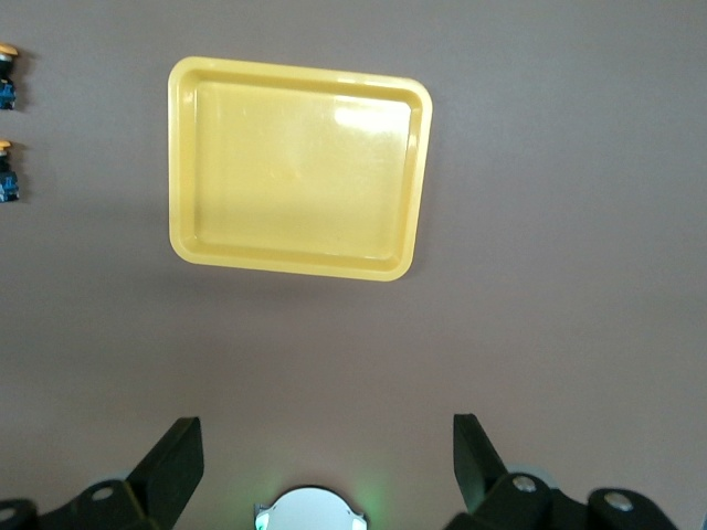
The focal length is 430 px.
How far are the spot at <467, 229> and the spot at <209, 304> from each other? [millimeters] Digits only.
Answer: 390
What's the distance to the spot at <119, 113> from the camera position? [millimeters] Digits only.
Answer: 563
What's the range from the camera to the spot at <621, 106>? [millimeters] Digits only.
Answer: 557
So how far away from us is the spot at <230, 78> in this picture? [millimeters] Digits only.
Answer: 544
